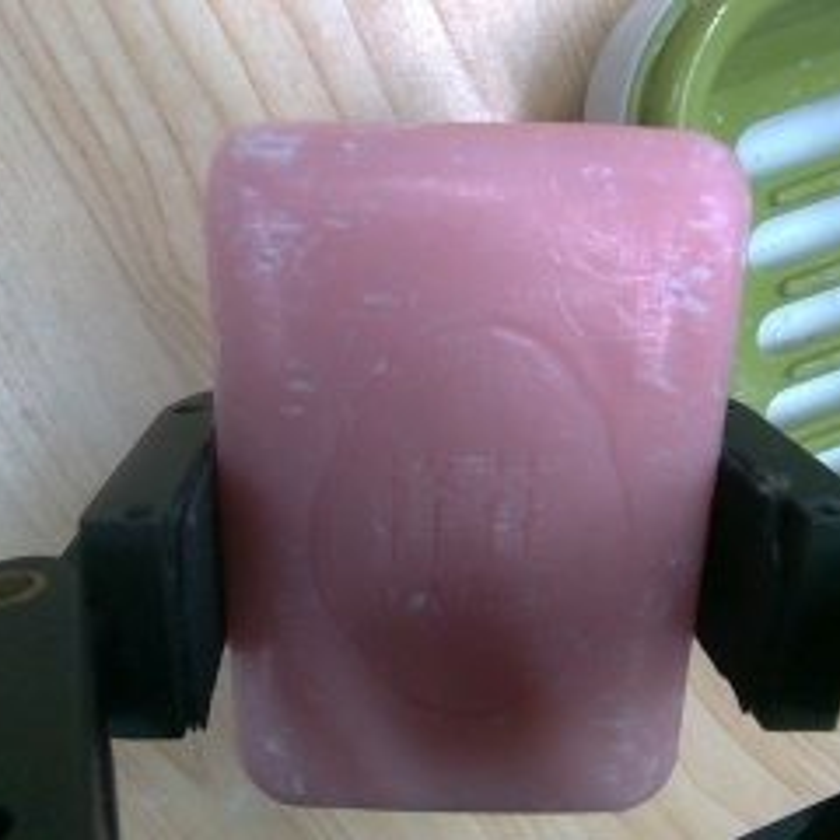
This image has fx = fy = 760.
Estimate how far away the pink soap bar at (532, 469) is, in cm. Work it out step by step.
True span ≈ 5.0 cm
Edge pixels: (218, 465), (715, 472)
Span in pixels = √((715 − 218)² + (472 − 465)²) = 497 px
Distance from the camera = focal length × true span ÷ span in pixels = 760 × 5.0 ÷ 497 = 7.6 cm
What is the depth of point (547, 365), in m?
0.070
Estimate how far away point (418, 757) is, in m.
0.084
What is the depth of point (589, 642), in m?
0.079
